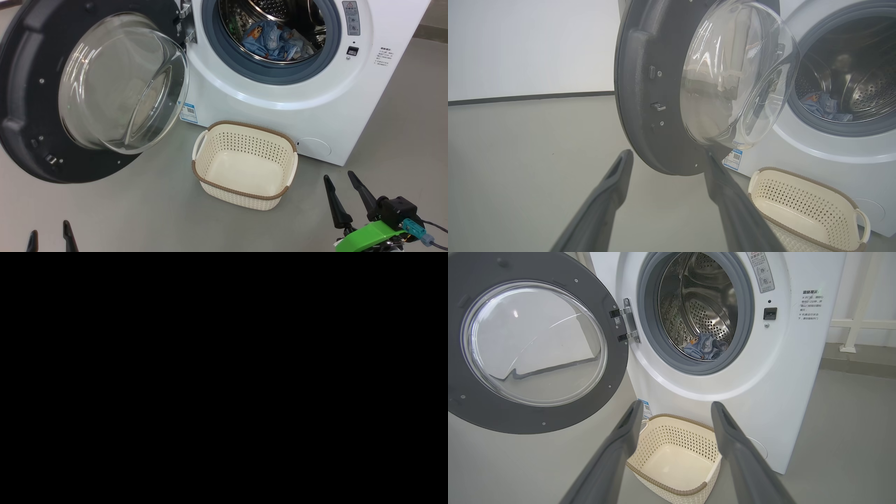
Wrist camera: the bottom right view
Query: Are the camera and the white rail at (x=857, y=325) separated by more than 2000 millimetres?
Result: no
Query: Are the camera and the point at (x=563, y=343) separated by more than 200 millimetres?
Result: yes
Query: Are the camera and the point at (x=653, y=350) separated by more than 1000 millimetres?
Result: no
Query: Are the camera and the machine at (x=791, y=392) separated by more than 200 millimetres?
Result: yes
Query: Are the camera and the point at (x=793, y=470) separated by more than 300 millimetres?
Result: yes
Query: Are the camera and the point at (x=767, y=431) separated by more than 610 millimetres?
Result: no
